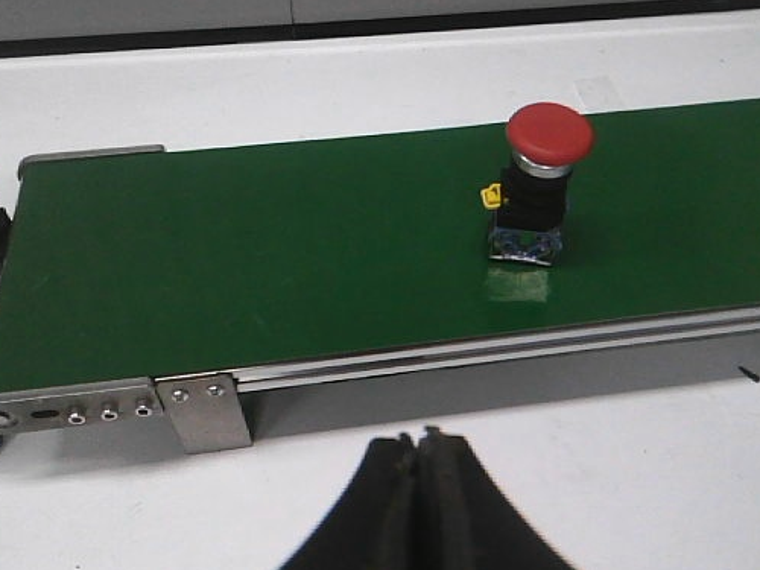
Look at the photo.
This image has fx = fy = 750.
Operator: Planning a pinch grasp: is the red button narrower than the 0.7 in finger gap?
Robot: nope
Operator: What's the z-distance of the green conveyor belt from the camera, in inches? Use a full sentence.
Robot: The green conveyor belt is at a depth of 14.9 in.
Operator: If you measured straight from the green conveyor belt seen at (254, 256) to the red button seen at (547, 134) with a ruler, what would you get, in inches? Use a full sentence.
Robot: Between the green conveyor belt seen at (254, 256) and the red button seen at (547, 134), the distance is 6.1 in.
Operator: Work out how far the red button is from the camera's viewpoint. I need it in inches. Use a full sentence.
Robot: The camera sees the red button at a depth of 13.3 in.
